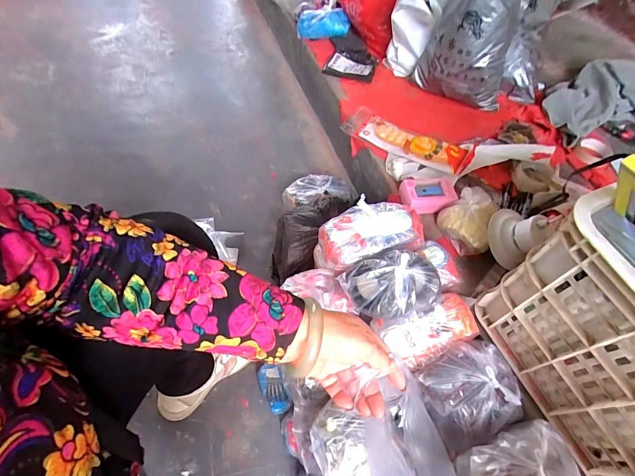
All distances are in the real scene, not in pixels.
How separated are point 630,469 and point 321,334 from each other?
1.522 ft

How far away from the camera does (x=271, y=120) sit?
1.169 meters

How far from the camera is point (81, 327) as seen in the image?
0.968 ft

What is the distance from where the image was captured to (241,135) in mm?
1133

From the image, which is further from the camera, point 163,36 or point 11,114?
point 163,36

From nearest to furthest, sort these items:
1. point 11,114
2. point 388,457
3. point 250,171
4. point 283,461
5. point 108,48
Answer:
point 388,457, point 283,461, point 250,171, point 11,114, point 108,48

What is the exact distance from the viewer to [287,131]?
1.167 meters

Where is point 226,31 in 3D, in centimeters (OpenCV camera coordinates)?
(-43.6, -99.3, 164.7)

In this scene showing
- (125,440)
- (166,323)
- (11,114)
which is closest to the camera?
(166,323)

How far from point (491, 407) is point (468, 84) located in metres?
0.784

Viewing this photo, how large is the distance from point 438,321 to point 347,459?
258mm

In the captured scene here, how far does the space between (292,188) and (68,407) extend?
0.732m

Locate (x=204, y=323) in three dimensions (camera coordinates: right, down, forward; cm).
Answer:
(-9.7, 7.4, 29.6)

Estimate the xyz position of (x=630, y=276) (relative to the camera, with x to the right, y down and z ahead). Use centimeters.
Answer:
(31.5, 3.8, 34.5)

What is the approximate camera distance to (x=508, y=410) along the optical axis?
508 mm

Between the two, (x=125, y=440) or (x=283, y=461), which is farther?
(x=283, y=461)

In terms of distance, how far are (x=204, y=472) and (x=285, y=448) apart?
0.156m

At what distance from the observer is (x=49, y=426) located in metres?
0.207

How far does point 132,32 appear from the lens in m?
1.621

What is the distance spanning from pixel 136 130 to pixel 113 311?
1107 millimetres

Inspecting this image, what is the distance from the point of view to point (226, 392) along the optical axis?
2.352 feet

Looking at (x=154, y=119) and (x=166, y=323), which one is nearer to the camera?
(x=166, y=323)

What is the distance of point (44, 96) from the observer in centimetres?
133.5
